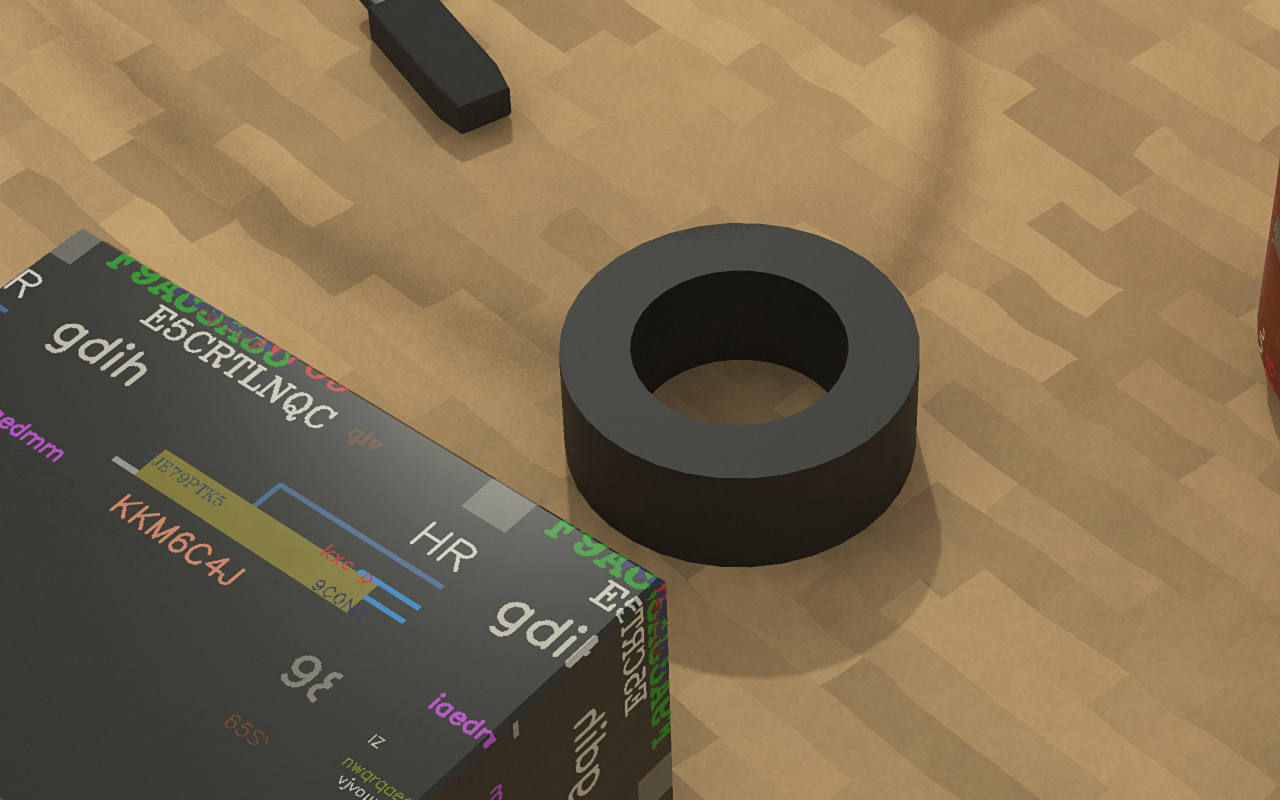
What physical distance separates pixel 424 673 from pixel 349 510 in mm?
28

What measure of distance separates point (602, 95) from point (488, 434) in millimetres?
79

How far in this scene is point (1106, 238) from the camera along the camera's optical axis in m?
0.547

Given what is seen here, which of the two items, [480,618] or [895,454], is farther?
[895,454]

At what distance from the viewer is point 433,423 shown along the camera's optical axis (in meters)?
0.523

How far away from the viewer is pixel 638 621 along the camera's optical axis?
41.5 centimetres

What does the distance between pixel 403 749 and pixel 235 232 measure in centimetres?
17.3

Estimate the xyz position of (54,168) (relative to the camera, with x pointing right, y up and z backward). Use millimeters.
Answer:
(-96, 38, -565)

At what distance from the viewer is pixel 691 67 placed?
579 millimetres

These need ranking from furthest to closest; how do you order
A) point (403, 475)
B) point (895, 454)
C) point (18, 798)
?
point (895, 454) → point (403, 475) → point (18, 798)

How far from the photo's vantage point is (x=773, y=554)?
0.500 metres

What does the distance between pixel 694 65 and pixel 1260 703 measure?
159mm

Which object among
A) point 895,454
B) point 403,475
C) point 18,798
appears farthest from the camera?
point 895,454

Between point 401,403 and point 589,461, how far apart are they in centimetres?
3.8

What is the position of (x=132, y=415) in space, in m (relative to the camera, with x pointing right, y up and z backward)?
(-0.064, -0.002, -0.437)

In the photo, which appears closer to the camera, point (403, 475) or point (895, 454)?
point (403, 475)

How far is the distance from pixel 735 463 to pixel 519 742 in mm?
94

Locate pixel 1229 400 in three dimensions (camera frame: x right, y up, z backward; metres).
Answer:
(0.089, 0.000, -0.522)

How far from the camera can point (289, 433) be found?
434 millimetres

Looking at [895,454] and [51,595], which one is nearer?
[51,595]

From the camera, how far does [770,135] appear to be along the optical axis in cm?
56.6

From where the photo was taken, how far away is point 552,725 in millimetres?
409

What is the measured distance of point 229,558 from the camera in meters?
0.419
